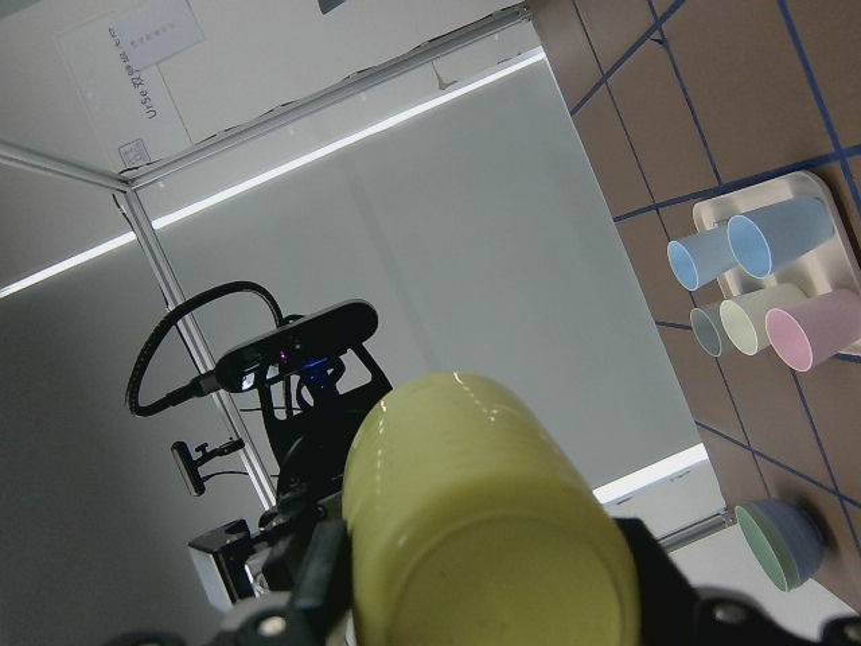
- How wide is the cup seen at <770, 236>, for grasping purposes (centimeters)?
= 6.4
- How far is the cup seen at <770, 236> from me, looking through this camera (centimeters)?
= 65.6
